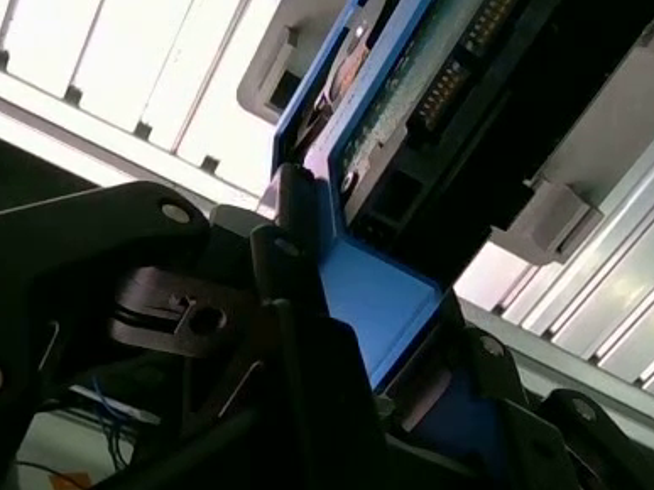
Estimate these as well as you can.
Q1. Which object, the surface at column 53, row 179 or the surface at column 159, row 166, has more distance to the camera?
Options: the surface at column 159, row 166 | the surface at column 53, row 179
A1. the surface at column 53, row 179

Q2. At what distance from the camera does the slatted bench seen at column 19, row 4 appear?
Options: 19.0 inches | 6.2 inches | 13.1 inches | 9.0 inches
A2. 13.1 inches

Q3. Depth of the surface at column 627, row 134 from the viewer?
Options: 14.4 inches | 6.6 inches | 31.4 inches
A3. 14.4 inches

Q4. How far away does the surface at column 88, row 7 sit from the point where this was shot?
Options: 6.6 inches | 13.2 inches
A4. 13.2 inches

Q5. Find the depth of the surface at column 294, row 73.
Options: 40.2 inches | 69.6 inches | 13.4 inches | 23.2 inches
A5. 13.4 inches

Q6. Check whether the distance from the camera to the surface at column 166, row 181 is below 10 inches.
Options: No | Yes
A6. No

Q7. Need depth of the surface at column 112, row 237 from the camera.
Options: 3.9 inches | 5.5 inches | 2.7 inches
A7. 3.9 inches

Q8. I want to know how far the surface at column 294, row 73 is from the slatted bench seen at column 19, row 4.
Options: 2.9 inches | 5.6 inches
A8. 5.6 inches

